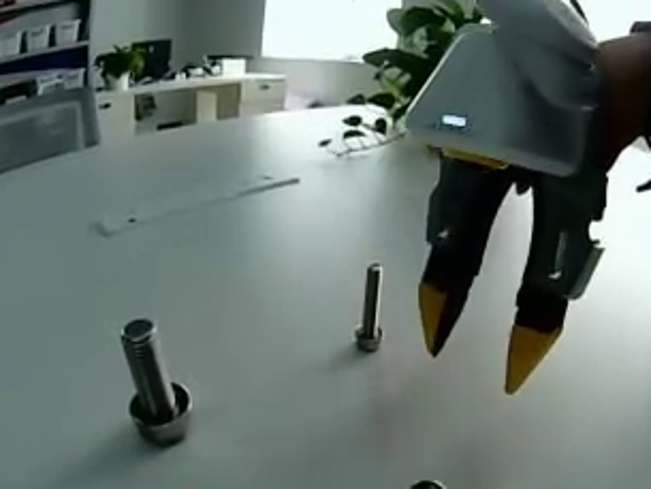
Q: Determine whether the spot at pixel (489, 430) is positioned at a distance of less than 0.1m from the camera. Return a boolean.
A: False
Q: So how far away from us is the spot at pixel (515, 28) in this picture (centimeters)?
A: 14.2cm
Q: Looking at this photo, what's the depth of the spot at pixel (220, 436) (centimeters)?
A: 23.0cm
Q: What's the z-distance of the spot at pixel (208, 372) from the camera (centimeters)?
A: 28.0cm
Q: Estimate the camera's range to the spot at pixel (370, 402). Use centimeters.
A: 25.8cm
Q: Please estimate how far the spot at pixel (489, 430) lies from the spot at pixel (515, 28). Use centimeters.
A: 21.3cm
